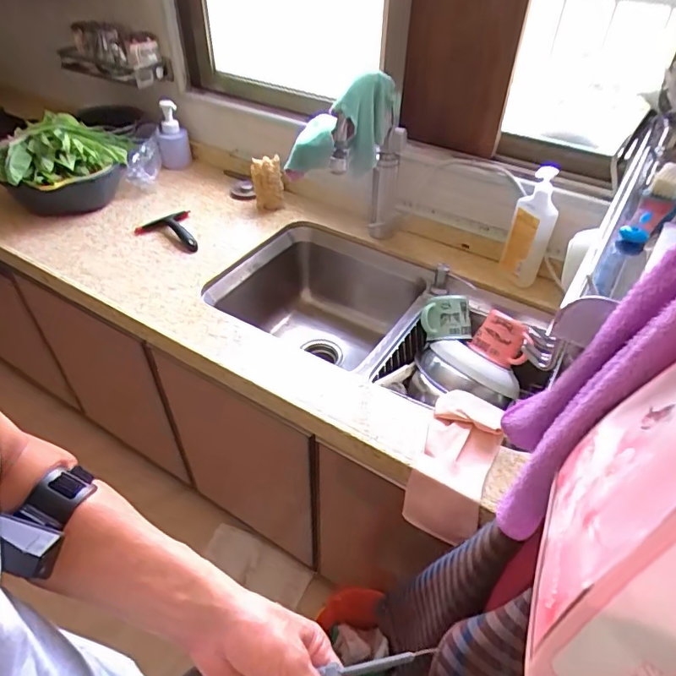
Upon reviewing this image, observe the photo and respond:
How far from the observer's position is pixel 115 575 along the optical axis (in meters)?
0.38

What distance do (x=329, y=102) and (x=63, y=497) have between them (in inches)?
40.80

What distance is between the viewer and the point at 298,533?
126.6cm

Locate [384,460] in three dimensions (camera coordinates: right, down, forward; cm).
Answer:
(7.1, 18.7, 75.0)

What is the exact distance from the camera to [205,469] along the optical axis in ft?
4.32

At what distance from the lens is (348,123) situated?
0.87 metres

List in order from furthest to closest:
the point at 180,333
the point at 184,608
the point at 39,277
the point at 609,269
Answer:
the point at 39,277, the point at 180,333, the point at 609,269, the point at 184,608

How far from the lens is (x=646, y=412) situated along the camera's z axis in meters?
0.28

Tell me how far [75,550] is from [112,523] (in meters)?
0.03

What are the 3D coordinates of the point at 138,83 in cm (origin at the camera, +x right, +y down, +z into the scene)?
(-53.5, -68.2, 132.3)

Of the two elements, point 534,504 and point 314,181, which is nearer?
point 534,504

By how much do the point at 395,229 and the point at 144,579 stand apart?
3.048ft

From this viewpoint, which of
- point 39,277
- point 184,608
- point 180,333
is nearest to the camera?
point 184,608

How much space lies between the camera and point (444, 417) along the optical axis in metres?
0.77

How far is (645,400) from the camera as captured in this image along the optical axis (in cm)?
28.5

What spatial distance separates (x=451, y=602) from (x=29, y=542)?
454 mm

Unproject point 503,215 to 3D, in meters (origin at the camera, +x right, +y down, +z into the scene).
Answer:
(0.352, -0.262, 1.054)

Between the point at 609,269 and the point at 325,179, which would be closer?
the point at 609,269

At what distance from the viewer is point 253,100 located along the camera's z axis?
4.278 ft

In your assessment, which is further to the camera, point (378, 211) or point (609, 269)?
point (378, 211)

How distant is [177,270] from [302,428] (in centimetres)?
47.8

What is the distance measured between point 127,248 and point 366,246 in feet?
1.81

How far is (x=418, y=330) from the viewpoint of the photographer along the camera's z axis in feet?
3.25
